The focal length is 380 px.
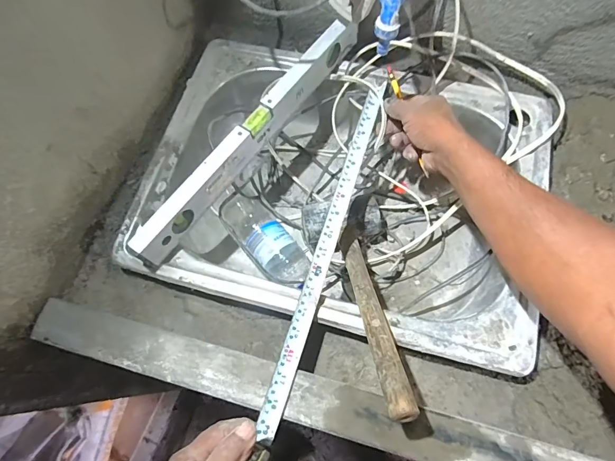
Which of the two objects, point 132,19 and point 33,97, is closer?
point 33,97

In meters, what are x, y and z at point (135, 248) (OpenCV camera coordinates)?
(-0.201, 0.021, 0.440)

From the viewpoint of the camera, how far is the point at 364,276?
1.569 ft

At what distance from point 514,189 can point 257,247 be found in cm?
34.9

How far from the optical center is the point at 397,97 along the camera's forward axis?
0.539 meters

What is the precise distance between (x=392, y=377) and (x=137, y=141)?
47.9cm

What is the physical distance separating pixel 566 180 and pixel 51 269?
0.707 m

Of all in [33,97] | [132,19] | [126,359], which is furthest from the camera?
[132,19]

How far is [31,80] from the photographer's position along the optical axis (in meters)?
0.385

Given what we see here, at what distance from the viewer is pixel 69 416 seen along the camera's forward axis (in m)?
1.097

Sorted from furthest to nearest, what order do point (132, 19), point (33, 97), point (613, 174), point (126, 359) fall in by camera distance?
point (613, 174)
point (132, 19)
point (126, 359)
point (33, 97)

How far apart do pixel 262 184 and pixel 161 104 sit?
0.673 ft

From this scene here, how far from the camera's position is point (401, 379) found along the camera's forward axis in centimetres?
36.1

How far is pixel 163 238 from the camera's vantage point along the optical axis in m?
0.462

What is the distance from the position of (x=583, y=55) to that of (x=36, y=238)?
0.769 meters

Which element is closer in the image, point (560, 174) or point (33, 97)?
point (33, 97)

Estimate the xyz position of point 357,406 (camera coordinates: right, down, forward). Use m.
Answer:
(0.054, 0.191, 0.408)

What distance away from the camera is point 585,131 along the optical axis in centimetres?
55.8

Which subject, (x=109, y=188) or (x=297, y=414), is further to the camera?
(x=109, y=188)

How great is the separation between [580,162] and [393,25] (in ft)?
1.159

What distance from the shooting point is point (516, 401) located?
17.65 inches

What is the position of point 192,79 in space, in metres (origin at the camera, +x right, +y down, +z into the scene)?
(-0.182, -0.240, 0.599)

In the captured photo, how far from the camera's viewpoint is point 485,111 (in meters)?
0.561
